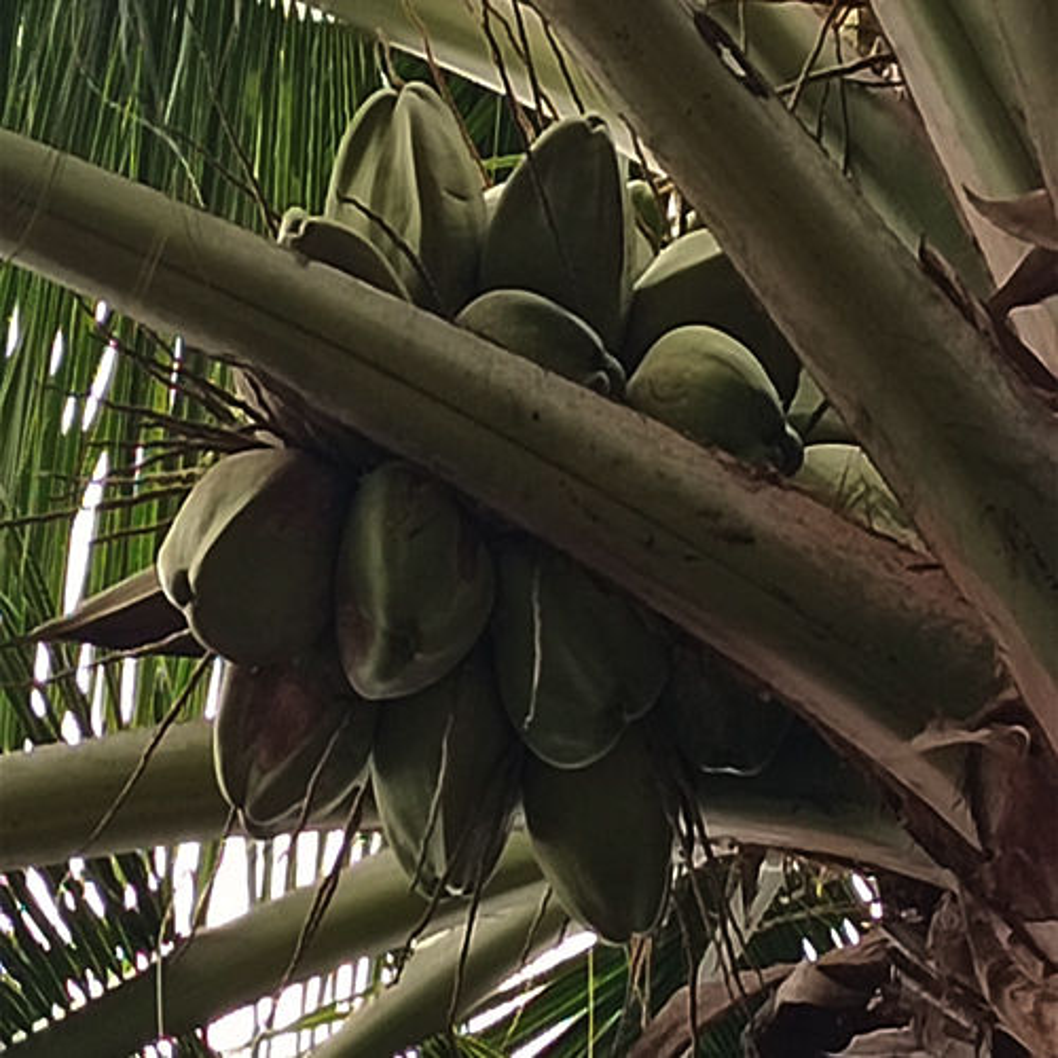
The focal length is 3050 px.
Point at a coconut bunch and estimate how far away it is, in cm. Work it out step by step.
Location: (475, 593)
Endpoints: (443, 891), (557, 123)
Size in the image = sqrt((557 - 443)^2 + (891 - 123)^2) = 776 px
Physical size: about 76.0 cm
Depth = focal length * physical size / size in the image = 3050 * 76.0 / 776 = 298.7 cm
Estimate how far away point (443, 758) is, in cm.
293.3
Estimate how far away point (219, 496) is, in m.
2.94
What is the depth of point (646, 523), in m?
2.77
